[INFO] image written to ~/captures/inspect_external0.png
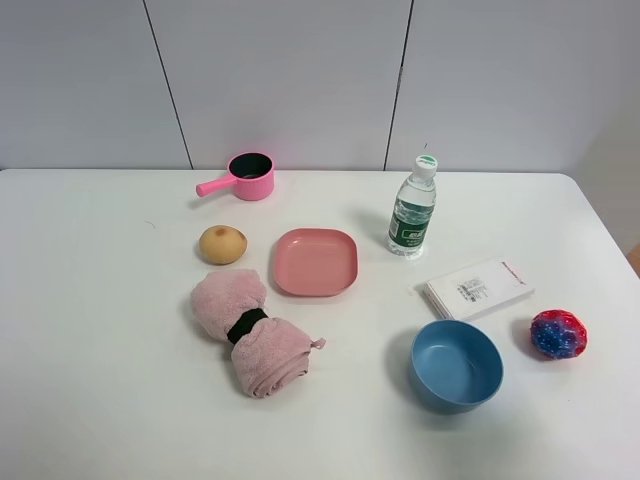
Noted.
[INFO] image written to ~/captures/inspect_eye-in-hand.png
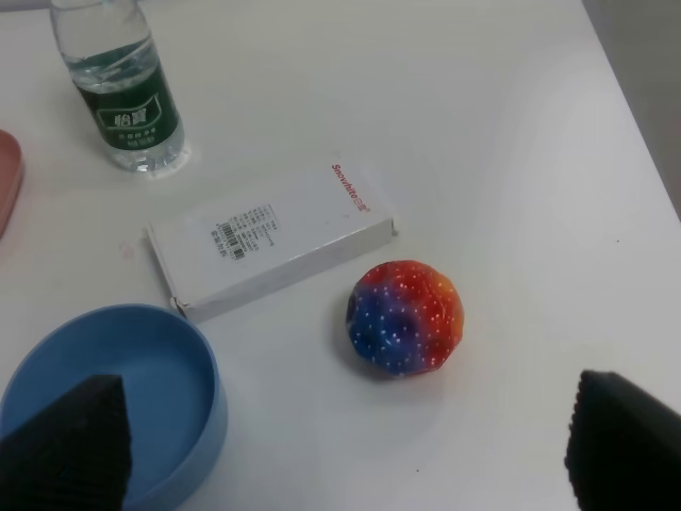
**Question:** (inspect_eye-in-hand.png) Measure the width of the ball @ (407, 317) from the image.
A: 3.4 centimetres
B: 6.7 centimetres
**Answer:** B: 6.7 centimetres

